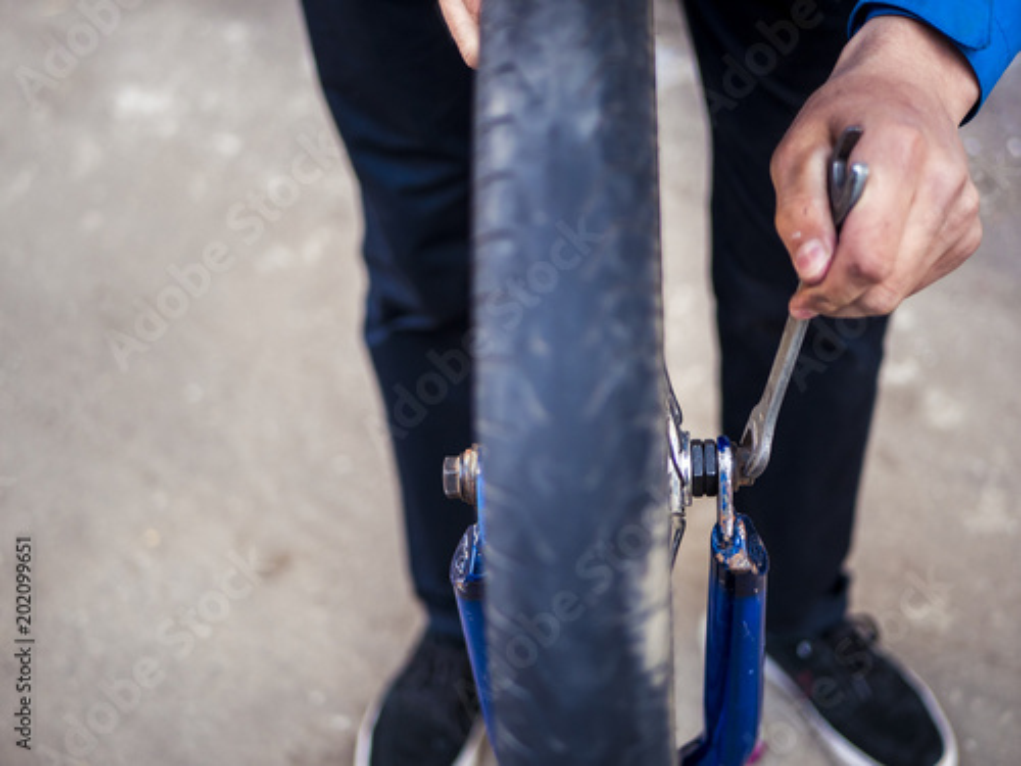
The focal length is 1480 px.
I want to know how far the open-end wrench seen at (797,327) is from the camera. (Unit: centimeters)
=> Close to 58.1 cm.
